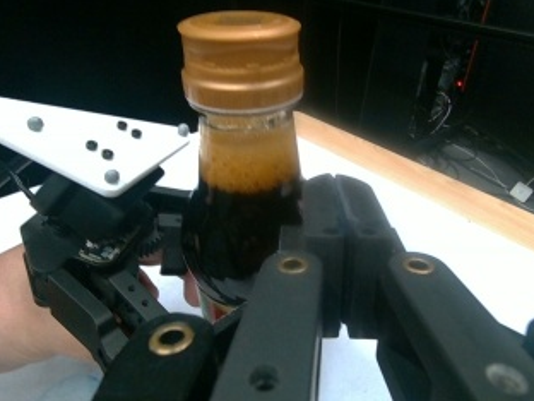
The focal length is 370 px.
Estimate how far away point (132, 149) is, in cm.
15.6
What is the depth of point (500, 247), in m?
0.388
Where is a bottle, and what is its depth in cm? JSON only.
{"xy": [242, 74], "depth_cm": 11.1}
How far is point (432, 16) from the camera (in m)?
1.070
